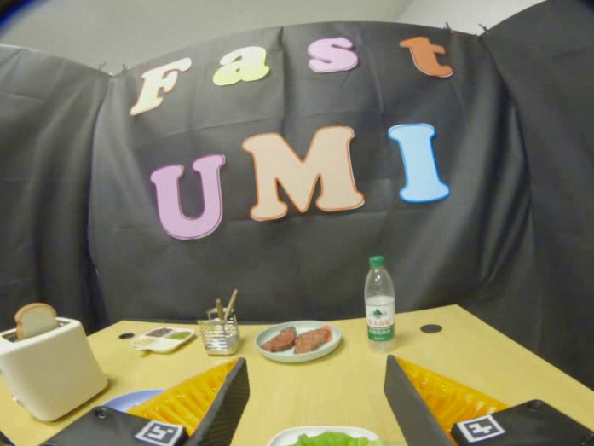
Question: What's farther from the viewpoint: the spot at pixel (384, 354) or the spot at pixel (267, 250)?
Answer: spot at pixel (267, 250)

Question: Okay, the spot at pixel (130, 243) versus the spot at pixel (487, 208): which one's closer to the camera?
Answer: spot at pixel (487, 208)

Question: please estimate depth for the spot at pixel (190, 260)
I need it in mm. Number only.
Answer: 950

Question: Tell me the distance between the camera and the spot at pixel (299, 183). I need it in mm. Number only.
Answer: 924

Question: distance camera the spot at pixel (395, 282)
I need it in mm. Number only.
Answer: 844

